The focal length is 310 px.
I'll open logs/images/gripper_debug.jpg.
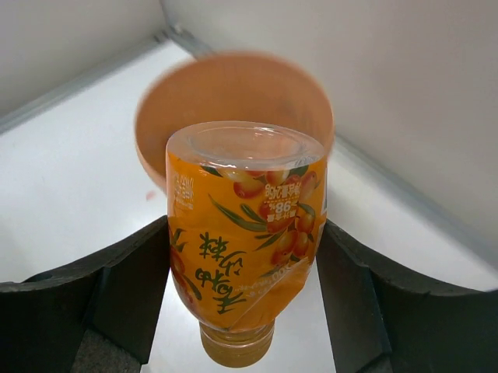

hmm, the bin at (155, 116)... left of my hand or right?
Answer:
left
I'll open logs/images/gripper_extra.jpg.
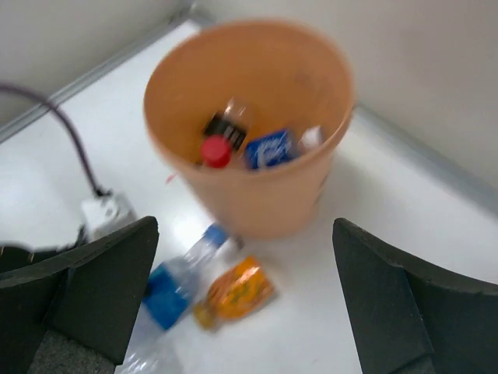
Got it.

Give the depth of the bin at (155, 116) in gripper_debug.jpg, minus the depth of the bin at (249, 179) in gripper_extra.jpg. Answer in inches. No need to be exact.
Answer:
4
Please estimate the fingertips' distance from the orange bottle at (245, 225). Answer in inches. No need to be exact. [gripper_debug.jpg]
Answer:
2
